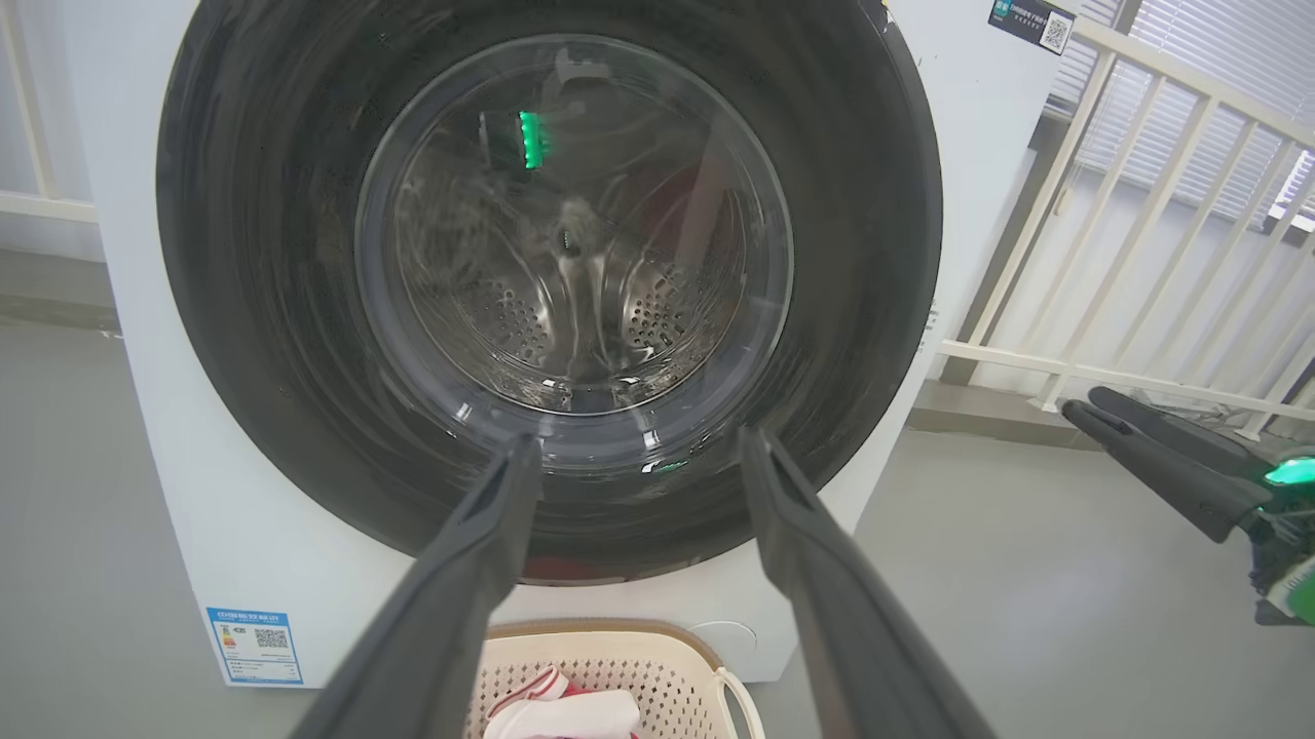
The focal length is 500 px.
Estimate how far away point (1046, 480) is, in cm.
131.2
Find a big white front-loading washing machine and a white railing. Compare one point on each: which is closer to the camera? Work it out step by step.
Big white front-loading washing machine: at (490, 219), depth ≈ 35.0 cm
White railing: at (1220, 383), depth ≈ 174.6 cm
Compare the depths: 35.0 < 174.6
Closer: big white front-loading washing machine
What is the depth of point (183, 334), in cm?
31.5
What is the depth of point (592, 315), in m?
0.395
